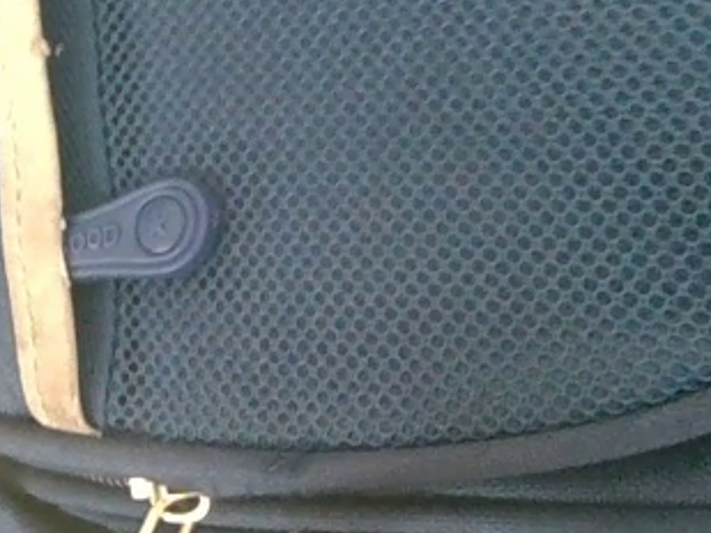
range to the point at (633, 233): 10.1 cm
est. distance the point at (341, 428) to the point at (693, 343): 3.9 cm
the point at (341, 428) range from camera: 10.6 cm
